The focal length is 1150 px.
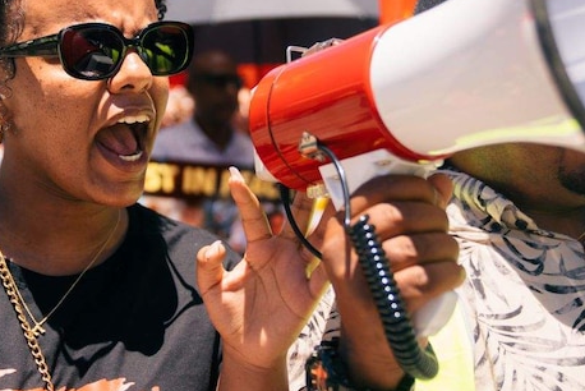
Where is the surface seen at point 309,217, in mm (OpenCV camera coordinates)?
(25, 33, 1725)

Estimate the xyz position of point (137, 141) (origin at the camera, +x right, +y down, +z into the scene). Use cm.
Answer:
(-27, -10, 201)

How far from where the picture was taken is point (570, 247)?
196 centimetres

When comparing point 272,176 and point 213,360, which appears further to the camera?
point 213,360

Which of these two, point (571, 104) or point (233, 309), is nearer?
point (571, 104)

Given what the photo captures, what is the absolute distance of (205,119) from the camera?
17.0ft

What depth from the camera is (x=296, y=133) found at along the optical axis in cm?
155

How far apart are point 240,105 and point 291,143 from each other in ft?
12.3

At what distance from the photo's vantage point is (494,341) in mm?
1823

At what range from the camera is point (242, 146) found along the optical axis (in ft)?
16.9

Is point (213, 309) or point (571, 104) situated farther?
point (213, 309)

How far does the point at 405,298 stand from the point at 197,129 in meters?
3.81

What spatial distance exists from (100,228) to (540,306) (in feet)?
2.56

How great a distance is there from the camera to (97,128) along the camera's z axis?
1.95 metres

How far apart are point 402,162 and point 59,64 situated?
753mm

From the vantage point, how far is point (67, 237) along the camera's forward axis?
2.06 meters

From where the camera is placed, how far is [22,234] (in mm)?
2062

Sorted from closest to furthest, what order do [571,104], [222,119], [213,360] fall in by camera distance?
1. [571,104]
2. [213,360]
3. [222,119]

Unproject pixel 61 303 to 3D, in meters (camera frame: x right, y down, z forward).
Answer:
(-0.40, 0.19, 1.97)

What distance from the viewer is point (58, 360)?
190 cm

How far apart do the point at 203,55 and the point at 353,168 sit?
401cm

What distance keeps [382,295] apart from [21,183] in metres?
0.96

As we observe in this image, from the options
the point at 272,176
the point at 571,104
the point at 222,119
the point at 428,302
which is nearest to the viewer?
the point at 571,104
